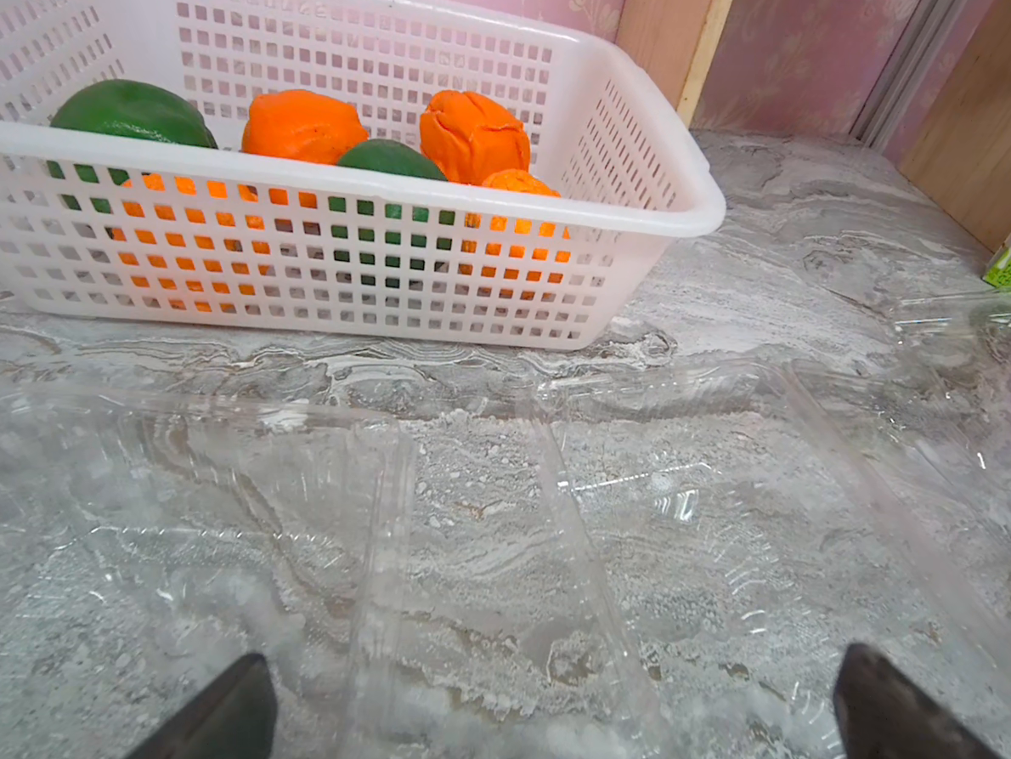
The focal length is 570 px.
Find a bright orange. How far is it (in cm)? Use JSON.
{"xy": [476, 141], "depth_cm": 36.5}
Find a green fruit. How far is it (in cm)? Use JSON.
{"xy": [136, 110], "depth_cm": 27.0}
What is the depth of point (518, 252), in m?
0.26
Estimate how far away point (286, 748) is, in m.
0.17
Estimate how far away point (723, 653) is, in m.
0.22
